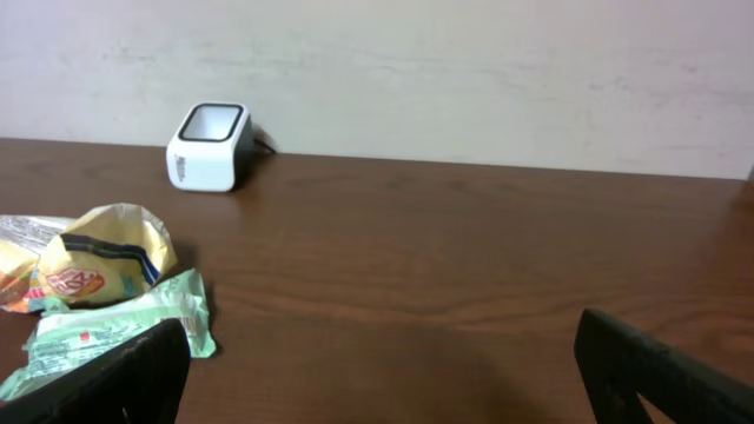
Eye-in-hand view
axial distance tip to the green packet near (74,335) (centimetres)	12.5
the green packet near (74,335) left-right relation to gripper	left
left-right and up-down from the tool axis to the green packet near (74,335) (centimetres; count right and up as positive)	(-20.4, -11.3)
